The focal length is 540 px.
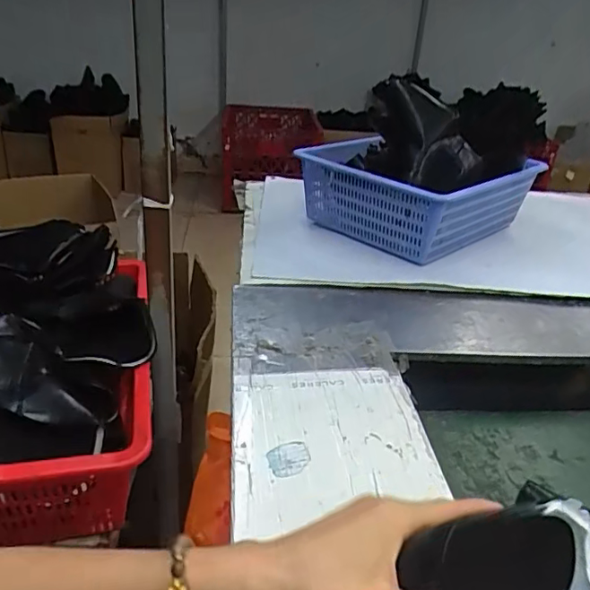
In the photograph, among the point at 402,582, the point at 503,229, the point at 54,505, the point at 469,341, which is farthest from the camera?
the point at 503,229

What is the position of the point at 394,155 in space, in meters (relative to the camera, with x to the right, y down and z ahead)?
(0.209, -0.294, 1.146)

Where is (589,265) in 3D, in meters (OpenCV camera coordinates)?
(0.610, -0.060, 1.124)

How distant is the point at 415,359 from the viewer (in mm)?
810

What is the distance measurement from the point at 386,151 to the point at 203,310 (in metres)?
0.791

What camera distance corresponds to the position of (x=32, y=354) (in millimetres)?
700

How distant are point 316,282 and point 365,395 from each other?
320mm

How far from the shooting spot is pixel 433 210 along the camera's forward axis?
0.954 metres

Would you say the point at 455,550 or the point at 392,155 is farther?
the point at 392,155

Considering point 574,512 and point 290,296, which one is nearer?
point 574,512

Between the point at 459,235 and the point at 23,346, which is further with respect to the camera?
the point at 459,235

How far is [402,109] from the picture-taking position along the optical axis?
3.345 feet

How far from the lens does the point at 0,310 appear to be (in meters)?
0.742

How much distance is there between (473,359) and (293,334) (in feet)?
0.923

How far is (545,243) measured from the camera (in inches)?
46.45

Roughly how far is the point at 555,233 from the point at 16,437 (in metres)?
1.117

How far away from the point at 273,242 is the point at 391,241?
271 millimetres

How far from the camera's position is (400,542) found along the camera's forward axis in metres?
0.314

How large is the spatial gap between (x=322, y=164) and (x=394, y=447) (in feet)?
2.102

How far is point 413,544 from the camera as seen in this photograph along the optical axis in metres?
0.313

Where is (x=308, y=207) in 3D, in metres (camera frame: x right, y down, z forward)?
(0.030, -0.190, 1.182)

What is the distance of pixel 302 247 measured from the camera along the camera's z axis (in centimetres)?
118.5

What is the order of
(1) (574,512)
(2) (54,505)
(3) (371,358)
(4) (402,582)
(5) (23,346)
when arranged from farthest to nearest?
(3) (371,358) > (5) (23,346) > (2) (54,505) > (1) (574,512) > (4) (402,582)
